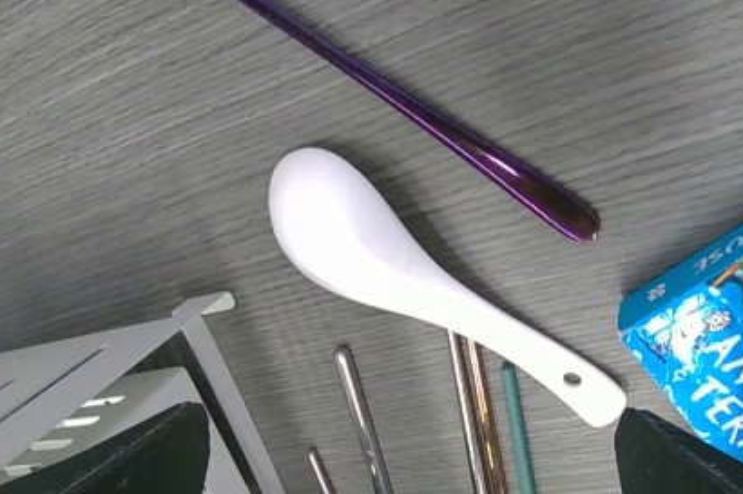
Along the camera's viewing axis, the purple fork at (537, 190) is 21.0 centimetres out.
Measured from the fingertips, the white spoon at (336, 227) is 8.9 centimetres away.
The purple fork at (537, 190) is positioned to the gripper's right.
